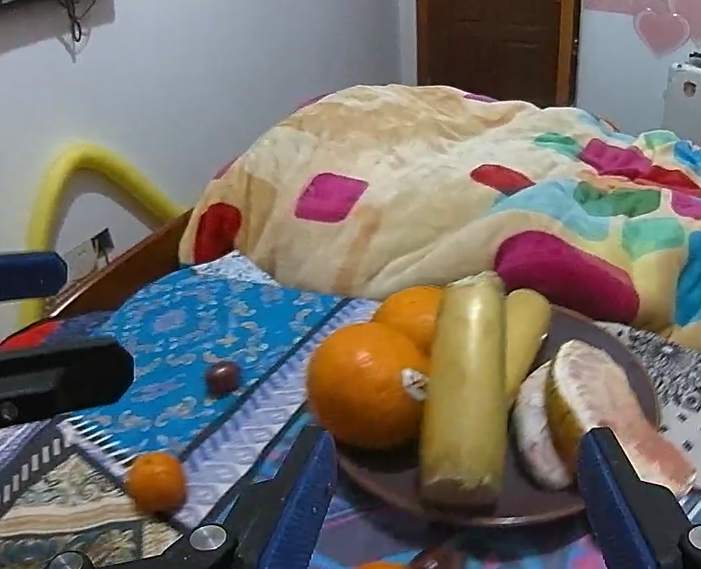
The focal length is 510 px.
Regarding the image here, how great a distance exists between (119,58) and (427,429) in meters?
1.459

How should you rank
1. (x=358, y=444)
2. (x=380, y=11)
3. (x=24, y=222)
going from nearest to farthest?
1. (x=358, y=444)
2. (x=24, y=222)
3. (x=380, y=11)

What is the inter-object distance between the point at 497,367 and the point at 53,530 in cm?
26.4

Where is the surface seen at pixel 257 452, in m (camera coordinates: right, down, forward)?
(-0.056, 0.095, 0.280)

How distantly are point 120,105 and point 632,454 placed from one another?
150.1 cm

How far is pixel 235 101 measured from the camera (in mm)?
1735

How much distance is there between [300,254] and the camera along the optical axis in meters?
0.655

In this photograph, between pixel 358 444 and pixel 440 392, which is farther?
pixel 358 444

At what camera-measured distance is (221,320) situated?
1.322 feet

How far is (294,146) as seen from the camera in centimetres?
80.2

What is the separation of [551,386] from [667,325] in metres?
0.306

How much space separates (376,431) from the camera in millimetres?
235

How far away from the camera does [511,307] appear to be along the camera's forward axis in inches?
12.29

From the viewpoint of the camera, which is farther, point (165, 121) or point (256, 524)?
point (165, 121)

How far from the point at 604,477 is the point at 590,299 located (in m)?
0.403

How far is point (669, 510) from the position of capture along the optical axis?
7.2cm

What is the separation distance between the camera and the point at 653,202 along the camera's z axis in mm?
593

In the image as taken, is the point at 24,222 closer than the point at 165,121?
Yes

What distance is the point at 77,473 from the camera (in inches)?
10.79

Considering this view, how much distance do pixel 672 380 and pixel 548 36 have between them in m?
2.506

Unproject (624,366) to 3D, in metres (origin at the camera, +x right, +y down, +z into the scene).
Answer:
(0.167, 0.050, 0.278)

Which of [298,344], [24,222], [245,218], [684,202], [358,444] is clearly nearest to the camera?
[358,444]

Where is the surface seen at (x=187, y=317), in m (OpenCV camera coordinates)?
(-0.141, 0.026, 0.422)
